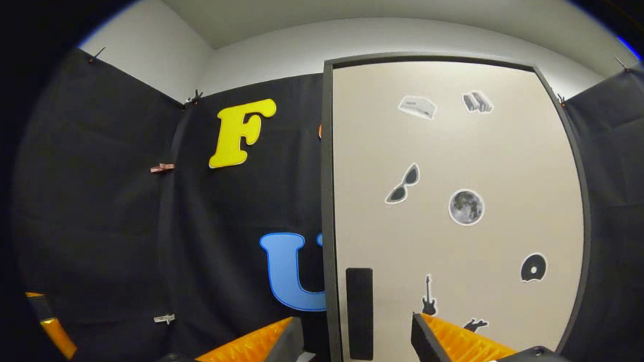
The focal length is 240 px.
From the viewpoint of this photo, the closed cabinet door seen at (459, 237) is 23 centimetres away.
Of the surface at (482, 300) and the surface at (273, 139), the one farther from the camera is the surface at (273, 139).
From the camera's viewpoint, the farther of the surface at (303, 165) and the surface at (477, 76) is the surface at (303, 165).
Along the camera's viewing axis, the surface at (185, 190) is 84 centimetres out.
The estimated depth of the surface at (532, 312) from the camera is 16 centimetres.
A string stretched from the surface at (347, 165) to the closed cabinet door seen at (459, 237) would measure 17 centimetres.
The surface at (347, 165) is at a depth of 29 centimetres.
